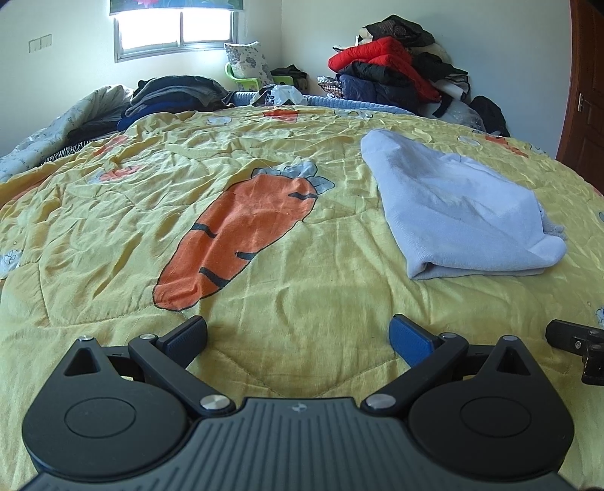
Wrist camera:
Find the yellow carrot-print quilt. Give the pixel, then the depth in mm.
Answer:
[189, 181], 308 mm
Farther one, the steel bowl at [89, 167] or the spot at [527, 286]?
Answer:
Can't see any steel bowl.
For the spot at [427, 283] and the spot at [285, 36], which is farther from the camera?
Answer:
spot at [285, 36]
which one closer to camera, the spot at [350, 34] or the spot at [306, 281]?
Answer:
spot at [306, 281]
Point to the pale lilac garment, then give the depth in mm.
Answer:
[460, 212], 205 mm
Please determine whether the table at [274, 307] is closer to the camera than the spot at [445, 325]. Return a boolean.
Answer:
Not in the image.
